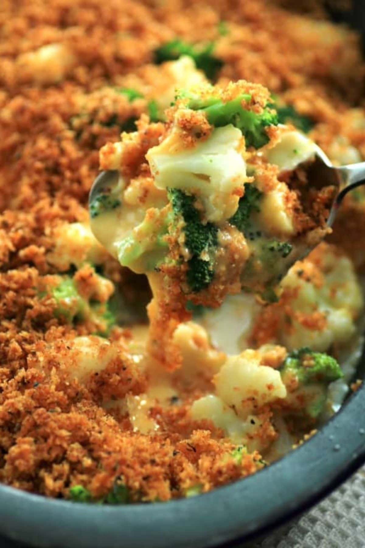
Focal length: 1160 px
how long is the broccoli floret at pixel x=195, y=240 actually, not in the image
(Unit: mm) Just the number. 31
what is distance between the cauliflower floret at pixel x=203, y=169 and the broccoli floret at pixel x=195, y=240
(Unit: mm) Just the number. 23
